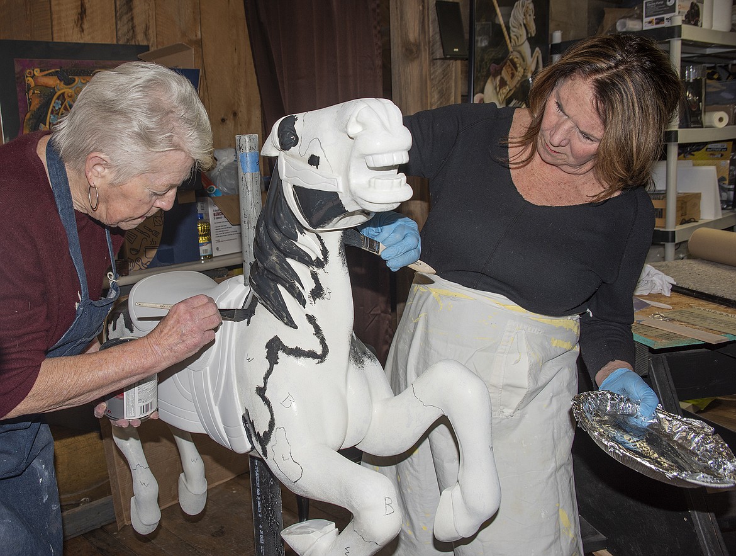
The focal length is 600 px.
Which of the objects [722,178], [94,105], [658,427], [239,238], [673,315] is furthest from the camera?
[722,178]

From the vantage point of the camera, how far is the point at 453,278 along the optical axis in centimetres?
144

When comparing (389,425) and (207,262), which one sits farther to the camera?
(207,262)

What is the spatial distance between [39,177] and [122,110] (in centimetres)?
19

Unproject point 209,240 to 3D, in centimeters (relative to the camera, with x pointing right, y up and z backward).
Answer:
(-65, 15, -246)

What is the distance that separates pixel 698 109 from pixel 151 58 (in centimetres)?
260

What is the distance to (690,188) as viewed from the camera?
129 inches

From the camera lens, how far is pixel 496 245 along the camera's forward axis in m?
1.38

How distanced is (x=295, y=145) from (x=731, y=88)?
3.16 meters

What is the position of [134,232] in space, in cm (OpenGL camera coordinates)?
(-88, 17, -227)

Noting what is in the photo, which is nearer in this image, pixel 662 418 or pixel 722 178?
pixel 662 418

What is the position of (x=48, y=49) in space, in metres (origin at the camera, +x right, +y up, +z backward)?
(-1.08, 0.77, -2.04)

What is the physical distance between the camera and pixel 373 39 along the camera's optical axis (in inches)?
86.5

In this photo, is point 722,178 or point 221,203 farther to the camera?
point 722,178

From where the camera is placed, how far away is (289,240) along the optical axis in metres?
1.05

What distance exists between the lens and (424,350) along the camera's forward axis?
149 cm

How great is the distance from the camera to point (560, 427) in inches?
57.4

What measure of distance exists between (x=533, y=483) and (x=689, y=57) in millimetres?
3020

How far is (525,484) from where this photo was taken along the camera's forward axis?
1.42 meters

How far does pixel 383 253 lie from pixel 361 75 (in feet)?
4.24

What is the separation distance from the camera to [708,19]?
9.77ft

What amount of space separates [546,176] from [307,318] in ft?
2.26

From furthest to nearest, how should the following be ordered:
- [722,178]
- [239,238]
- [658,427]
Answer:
[722,178], [239,238], [658,427]
